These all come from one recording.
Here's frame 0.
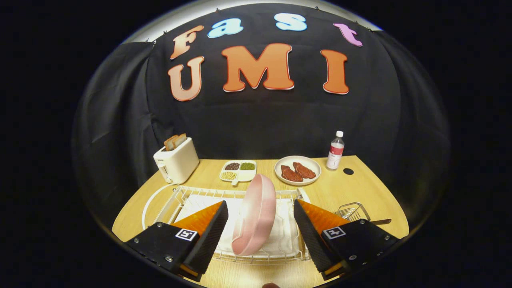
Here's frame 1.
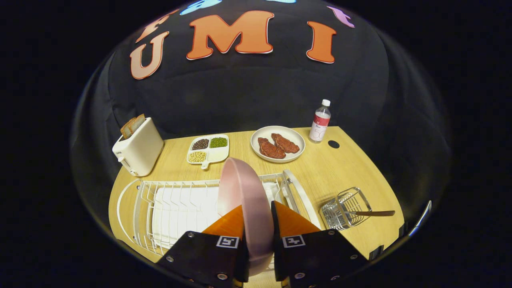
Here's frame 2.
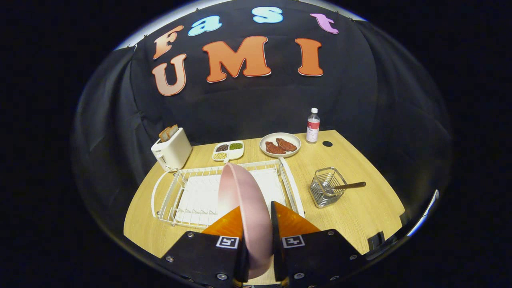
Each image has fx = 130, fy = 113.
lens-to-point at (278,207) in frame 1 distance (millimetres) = 119
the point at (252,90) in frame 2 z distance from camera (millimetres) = 638
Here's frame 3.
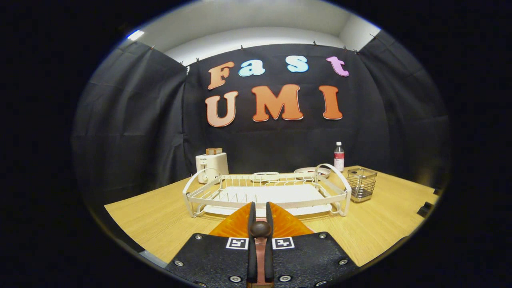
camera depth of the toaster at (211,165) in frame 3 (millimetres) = 577
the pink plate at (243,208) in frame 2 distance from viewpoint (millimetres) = 89
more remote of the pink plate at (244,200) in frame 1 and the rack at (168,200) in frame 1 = rack
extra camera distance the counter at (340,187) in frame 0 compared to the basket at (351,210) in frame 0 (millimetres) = 170
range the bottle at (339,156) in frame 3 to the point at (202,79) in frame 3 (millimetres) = 1253
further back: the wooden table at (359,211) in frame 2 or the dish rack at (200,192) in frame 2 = dish rack
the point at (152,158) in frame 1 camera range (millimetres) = 359
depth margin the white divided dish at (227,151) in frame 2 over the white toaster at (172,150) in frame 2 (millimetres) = 155
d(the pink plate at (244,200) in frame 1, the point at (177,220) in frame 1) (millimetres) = 282
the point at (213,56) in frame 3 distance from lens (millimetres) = 916
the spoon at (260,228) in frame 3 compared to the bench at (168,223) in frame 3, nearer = spoon
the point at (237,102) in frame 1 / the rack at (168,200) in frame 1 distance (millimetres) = 505
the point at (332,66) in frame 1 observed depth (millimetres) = 416
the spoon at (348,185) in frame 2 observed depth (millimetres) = 247
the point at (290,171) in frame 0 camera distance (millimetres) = 530
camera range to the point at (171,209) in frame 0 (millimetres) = 327
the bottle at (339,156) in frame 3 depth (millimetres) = 626
